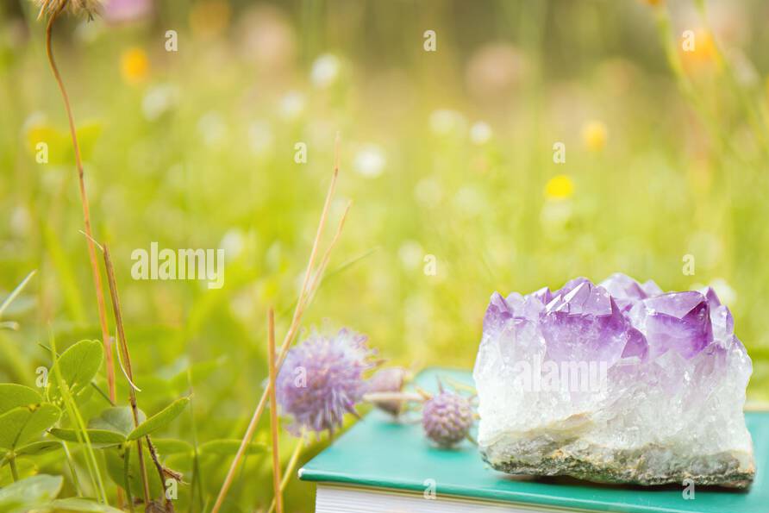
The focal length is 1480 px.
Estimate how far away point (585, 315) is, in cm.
35.8
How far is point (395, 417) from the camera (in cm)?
42.6
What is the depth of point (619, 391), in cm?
35.9
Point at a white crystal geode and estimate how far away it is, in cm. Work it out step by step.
Location: (613, 385)
Edge pixels: (477, 365), (743, 402)
Size in pixels = √((743 − 477)² + (402 − 365)²) = 269 px
Real size ≈ 6.6 cm
Depth = focal length × real size / size in pixels = 1480 × 6.6 / 269 = 36.3 cm
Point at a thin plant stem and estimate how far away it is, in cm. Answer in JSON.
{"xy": [284, 343], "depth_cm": 37.9}
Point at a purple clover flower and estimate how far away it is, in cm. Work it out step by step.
Location: (324, 380)
Edge pixels: (288, 429), (358, 334)
Size in pixels = √((358 − 288)² + (429 − 334)²) = 118 px
Real size ≈ 3.2 cm
Depth = focal length × real size / size in pixels = 1480 × 3.2 / 118 = 40.1 cm
